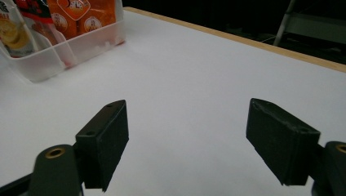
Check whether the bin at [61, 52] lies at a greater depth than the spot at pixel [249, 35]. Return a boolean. false
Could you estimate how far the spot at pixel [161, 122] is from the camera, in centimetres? around 23.8 cm
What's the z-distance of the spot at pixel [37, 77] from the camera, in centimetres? around 30.0 cm
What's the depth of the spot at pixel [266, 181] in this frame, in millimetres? around 176 mm
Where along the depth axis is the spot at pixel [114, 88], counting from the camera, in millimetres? around 291 mm
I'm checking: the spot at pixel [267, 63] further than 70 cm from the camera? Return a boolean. false
